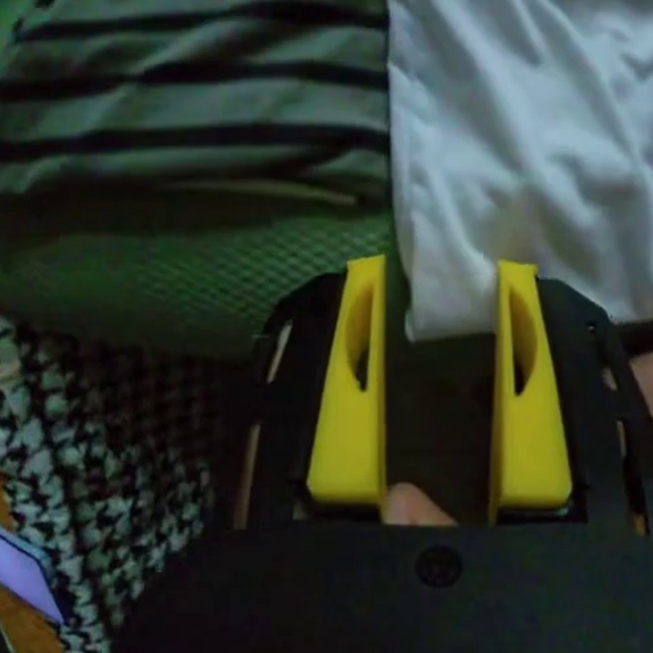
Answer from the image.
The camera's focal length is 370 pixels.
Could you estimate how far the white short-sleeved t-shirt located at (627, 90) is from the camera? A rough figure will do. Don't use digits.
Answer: six inches
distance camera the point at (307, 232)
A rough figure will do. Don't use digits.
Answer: eight inches
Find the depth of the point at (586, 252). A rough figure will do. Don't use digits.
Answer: seven inches
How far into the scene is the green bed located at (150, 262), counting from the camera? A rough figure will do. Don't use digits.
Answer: nine inches
